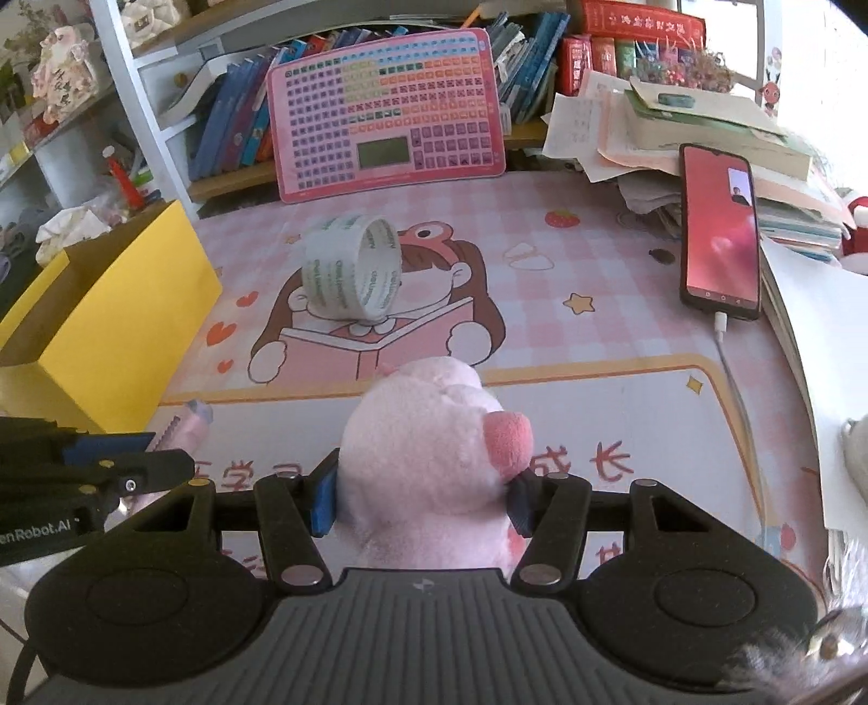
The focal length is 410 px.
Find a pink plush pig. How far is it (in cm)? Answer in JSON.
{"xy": [434, 461], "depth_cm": 10.4}
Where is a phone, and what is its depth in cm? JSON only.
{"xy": [718, 230], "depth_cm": 25.6}
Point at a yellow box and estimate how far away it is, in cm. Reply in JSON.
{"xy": [119, 309], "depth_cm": 25.5}
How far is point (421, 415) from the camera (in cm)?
11.4
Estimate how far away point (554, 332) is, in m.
0.285
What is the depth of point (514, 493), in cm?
10.0
